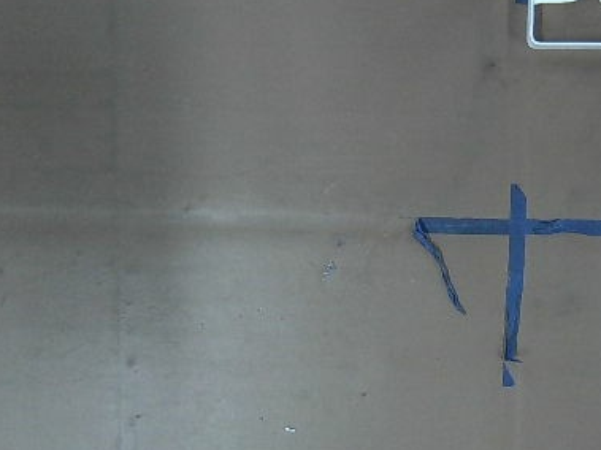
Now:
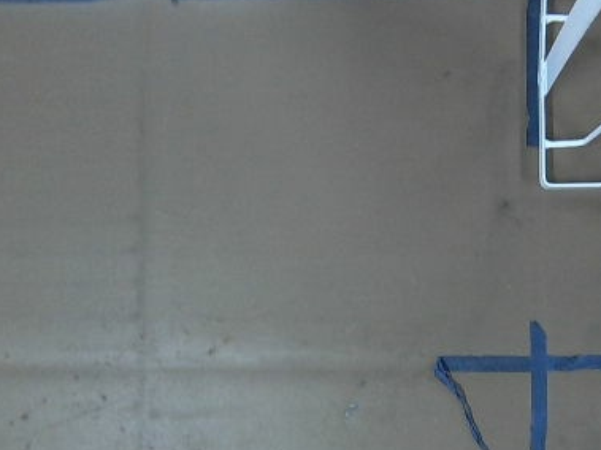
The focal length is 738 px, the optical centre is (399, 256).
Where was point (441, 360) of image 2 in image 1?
[420, 221]
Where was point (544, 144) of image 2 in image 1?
[533, 0]
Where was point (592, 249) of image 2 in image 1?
[576, 112]
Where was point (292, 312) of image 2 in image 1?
[270, 170]
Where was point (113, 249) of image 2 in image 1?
[84, 101]
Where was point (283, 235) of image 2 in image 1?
[260, 90]
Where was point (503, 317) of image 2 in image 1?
[483, 180]
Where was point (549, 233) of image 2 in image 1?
[534, 94]
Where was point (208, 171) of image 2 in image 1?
[182, 20]
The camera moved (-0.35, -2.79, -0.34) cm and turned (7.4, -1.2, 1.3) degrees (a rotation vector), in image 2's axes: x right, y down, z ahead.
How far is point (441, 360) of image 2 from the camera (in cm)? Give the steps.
In image 1: (420, 221)
Lens distortion: small
Corrected for the turn = (420, 221) rotated by (-7.4, 1.2, -1.3) degrees = (436, 316)
Shift in y = 316 - 360 = -44 px
Pixels from centre = 316 - 256 = 60 px
Depth = (focal length · move down - pixels from centre · move ahead) / shift = (738 · (-2.79) - 60 · (-0.34)) / (-44) = (-2059.02 - (-20.4)) / (-44) = -2038.62 / (-44) = 46.3 cm
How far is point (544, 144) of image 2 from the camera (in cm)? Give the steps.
In image 1: (533, 0)
Lens distortion: small
Corrected for the turn = (533, 0) rotated by (-7.4, 1.2, -1.3) degrees = (539, 99)
Shift in y = 99 - 144 = -45 px
Pixels from centre = 99 - 256 = -157 px
Depth = (focal length · move down - pixels from centre · move ahead) / shift = (738 · (-2.79) - (-157) · (-0.34)) / (-45) = (-2059.02 - 53.38) / (-45) = -2112.4 / (-45) = 46.9 cm
